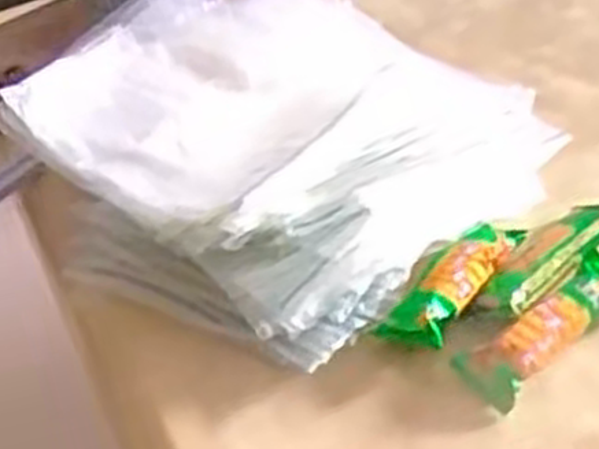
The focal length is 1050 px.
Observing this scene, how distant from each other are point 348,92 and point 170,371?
0.159 meters

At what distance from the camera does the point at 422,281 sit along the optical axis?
483mm

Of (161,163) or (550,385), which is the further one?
(161,163)

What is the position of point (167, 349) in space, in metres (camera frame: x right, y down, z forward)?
(-0.062, 0.059, 0.488)

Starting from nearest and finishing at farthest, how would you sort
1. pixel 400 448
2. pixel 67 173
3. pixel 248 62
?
pixel 400 448 < pixel 67 173 < pixel 248 62

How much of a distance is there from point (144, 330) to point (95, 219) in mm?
59

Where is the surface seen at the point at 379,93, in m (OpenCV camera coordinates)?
(0.038, -0.062, 0.511)

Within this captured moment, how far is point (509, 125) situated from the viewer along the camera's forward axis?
50.3 centimetres

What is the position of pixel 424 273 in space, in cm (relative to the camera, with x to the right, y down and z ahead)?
(5.7, 2.3, 48.6)

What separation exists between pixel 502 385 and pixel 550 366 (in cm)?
2.6

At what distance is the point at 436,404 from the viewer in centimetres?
46.0

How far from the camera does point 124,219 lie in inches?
19.55

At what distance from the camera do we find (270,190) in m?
0.462

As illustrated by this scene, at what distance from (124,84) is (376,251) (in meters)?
0.163

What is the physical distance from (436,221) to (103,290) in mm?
162

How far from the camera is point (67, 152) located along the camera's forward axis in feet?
1.637

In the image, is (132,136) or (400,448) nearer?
(400,448)

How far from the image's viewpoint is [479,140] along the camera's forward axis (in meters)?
0.494

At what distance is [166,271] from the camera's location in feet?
1.616

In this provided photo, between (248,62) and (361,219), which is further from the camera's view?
(248,62)

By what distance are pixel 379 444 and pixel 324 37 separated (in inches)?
8.48

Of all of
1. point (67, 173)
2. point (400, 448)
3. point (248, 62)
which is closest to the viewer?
point (400, 448)

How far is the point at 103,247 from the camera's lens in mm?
504
